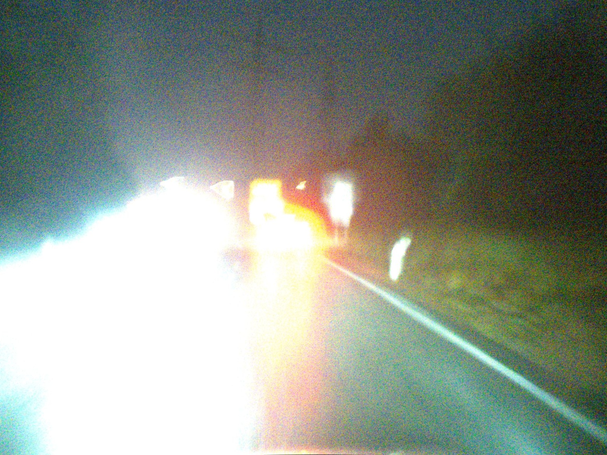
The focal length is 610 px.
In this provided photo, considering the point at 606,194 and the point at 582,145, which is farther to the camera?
the point at 582,145

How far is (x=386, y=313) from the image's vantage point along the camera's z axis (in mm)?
10347

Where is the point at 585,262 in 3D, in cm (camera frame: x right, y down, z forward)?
(696, 82, 1501)

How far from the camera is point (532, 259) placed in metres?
16.8

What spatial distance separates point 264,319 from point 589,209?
10941 millimetres

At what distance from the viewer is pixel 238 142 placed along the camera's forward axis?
262 ft

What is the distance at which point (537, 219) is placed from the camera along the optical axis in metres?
19.1

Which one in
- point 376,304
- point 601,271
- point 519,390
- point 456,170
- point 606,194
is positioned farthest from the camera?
point 456,170

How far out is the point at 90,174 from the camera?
40199mm

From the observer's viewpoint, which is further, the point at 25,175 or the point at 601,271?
the point at 25,175

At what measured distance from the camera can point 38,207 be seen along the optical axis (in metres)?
25.8

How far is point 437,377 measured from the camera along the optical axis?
20.2 ft

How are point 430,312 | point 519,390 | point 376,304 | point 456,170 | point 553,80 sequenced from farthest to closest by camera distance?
1. point 456,170
2. point 553,80
3. point 376,304
4. point 430,312
5. point 519,390

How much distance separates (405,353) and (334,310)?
3.28 metres

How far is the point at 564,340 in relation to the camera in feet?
27.0

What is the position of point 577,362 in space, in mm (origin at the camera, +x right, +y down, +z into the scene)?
(3071, 1438, 6830)

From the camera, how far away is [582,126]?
17391 mm

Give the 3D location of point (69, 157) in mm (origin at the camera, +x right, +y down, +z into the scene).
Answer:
(-14464, -4164, 38146)

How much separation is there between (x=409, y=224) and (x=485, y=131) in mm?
14383

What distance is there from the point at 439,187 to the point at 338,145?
24.3ft

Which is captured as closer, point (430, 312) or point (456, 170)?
point (430, 312)

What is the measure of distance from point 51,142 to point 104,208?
9.65 meters

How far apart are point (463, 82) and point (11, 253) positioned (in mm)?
18406
